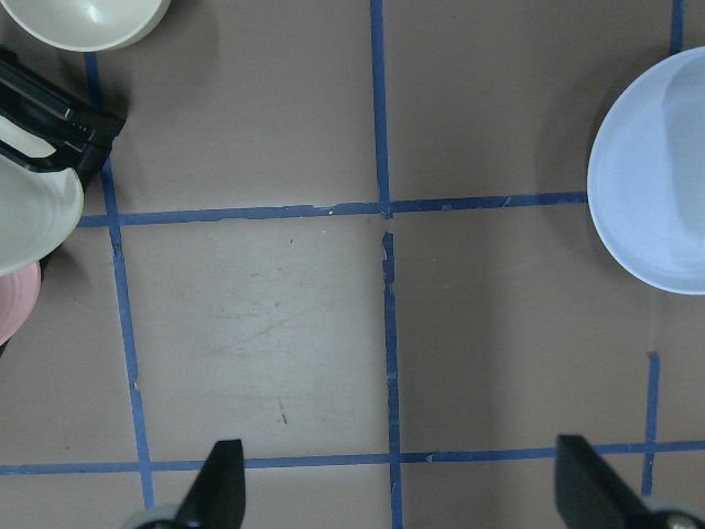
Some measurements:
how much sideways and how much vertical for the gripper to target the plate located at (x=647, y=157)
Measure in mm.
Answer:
232 mm right and 118 mm up
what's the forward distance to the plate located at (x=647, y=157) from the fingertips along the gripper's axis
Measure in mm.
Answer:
Around 288 mm
